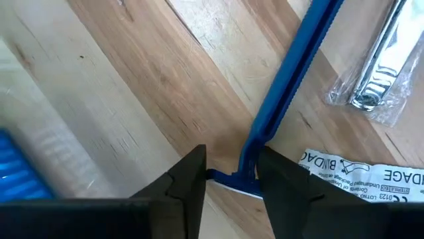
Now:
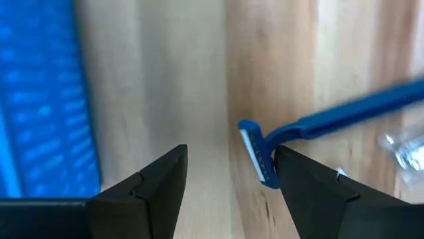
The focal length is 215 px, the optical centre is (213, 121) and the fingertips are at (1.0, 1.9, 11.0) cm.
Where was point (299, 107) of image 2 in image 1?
[238, 118]
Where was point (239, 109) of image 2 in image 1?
[183, 144]
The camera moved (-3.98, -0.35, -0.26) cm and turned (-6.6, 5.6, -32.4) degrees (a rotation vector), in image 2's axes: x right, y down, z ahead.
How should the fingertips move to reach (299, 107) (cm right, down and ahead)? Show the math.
Match in image 1: (238, 118)
Lens distortion: small
With the camera's turn undone = (238, 118) rotated by (6.6, -5.6, 32.4) degrees = (223, 103)
Disparity in x = 223 - 299 = -76 px
Pixels from centre = 223 - 213 = 10 px
Depth = (focal length · move right - pixels from centre · move ahead) / disparity = (215 · (-3.98) - 10 · (-0.26)) / (-76) = (-855.7 - (-2.6)) / (-76) = -853.1 / (-76) = 11.2 cm
Right of the camera = (x - centre x) · depth / focal length = (299 - 213) · 11.2 / 215 = 4.5 cm
Down from the camera = (y - centre y) · depth / focal length = (107 - 121) · 11.2 / 215 = -0.7 cm
Offset = (right, down, depth) - fingertips = (4.5, -0.7, 11.2) - (1.0, 1.9, 11.0) = (3.5, -2.6, 0.2) cm
Between the fingers? no
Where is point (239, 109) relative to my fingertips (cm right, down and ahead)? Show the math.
Match in image 1: (183, 144)
Lens distortion: small
With the camera's turn undone = (183, 144) rotated by (6.6, -5.6, 32.4) degrees = (161, 95)
Disparity in x = 161 - 239 = -78 px
Pixels from centre = 161 - 213 = -52 px
Depth = (focal length · move right - pixels from centre · move ahead) / disparity = (215 · (-3.98) - (-52) · (-0.26)) / (-78) = (-855.7 - 13.52) / (-78) = -869.22 / (-78) = 11.1 cm
Right of the camera = (x - centre x) · depth / focal length = (239 - 213) · 11.1 / 215 = 1.3 cm
Down from the camera = (y - centre y) · depth / focal length = (109 - 121) · 11.1 / 215 = -0.6 cm
Offset = (right, down, depth) - fingertips = (1.3, -0.6, 11.1) - (1.0, 1.9, 11.0) = (0.3, -2.5, 0.1) cm
Between the fingers? no
